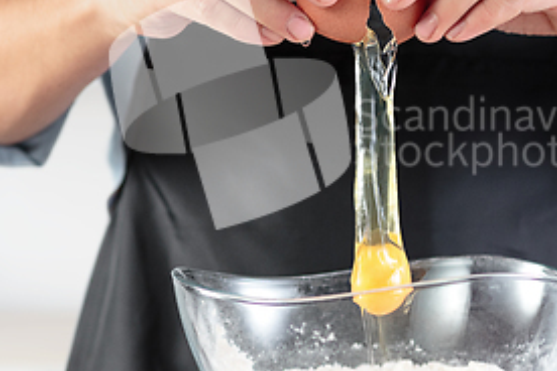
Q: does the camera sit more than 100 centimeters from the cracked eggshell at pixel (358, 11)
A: no
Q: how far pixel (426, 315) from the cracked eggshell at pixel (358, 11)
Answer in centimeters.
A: It comes to 13.6 centimeters.
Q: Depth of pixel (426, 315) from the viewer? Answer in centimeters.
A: It's about 59.8 centimeters away.
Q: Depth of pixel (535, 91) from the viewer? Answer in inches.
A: The depth is 33.3 inches.
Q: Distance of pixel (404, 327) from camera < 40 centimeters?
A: no
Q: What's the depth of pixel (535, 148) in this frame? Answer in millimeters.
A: Pixel (535, 148) sits about 842 millimeters away.
